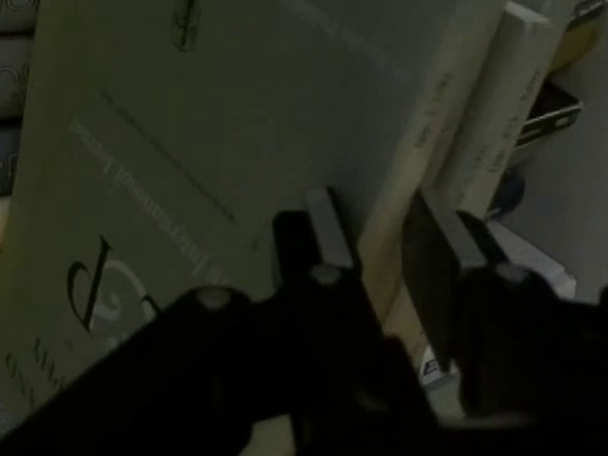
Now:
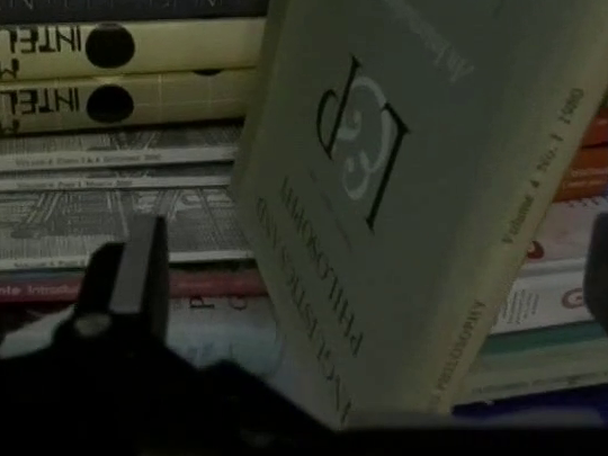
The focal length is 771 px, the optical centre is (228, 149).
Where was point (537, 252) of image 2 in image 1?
hidden
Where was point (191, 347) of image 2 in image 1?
out of view
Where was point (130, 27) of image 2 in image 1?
out of view
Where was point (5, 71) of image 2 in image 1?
out of view
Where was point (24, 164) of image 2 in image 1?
out of view
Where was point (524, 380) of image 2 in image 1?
out of view
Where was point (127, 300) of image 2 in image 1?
on the gripper
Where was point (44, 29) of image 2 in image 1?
out of view
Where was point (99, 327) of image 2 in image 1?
on the gripper
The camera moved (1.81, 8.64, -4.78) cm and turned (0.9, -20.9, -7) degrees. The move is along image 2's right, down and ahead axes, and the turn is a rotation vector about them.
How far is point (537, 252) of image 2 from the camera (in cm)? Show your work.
Same point in image 1: hidden, so can't triangulate
Estimated depth ≈ 45.9 cm
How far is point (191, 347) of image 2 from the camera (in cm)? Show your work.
Same point in image 1: out of view, so can't triangulate
Estimated depth ≈ 37.2 cm
